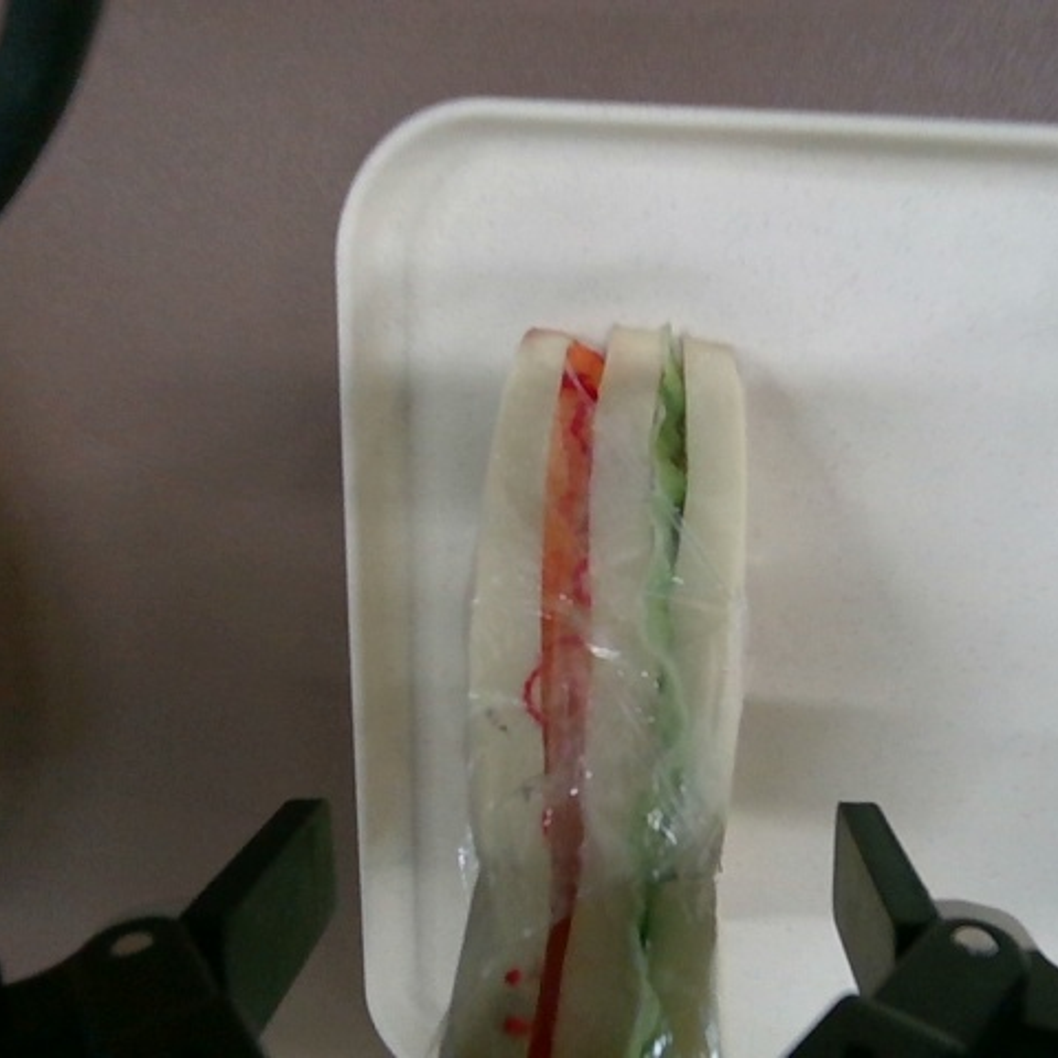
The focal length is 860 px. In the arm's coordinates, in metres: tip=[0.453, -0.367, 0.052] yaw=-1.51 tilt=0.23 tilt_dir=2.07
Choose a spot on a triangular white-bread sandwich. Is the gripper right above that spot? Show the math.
Triangular white-bread sandwich: pixel (605, 706)
Where the gripper would land: (590, 814)
Gap right in the picture ≈ 0.006 m
Gap up in the picture ≈ 0.026 m
Picture right, in the arm's axes = (cos(yaw), sin(yaw)) = (cos(-1.51), sin(-1.51)) = (0.061, -0.998)
Picture up, in the arm's axes = (-sin(yaw), cos(yaw)) = (0.998, 0.061)
Move = gap right * picture right + gap up * picture up = 0.006 * (0.061, -0.998) + 0.026 * (0.998, 0.061) = (0.026, -0.004) m
Target = tip + move = (0.453, -0.367) + (0.026, -0.004) = (0.479, -0.371) m
Distance to move = sqrt(0.026^2 + (-0.004)^2) = 0.026 m
Lined up (within 0.02 m)? 0.026 >= 0.02, so no
